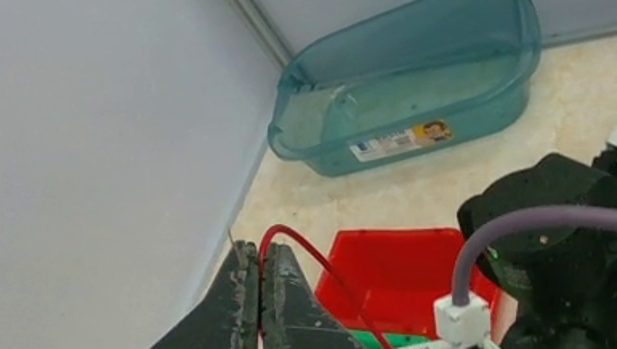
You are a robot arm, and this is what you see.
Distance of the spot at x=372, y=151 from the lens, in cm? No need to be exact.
90cm

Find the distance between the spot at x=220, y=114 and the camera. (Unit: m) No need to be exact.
1.07m

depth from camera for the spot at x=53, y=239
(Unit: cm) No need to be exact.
81cm

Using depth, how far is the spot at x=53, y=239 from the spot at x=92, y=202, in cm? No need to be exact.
7cm

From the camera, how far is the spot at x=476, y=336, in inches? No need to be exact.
12in

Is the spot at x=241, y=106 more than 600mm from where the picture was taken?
yes

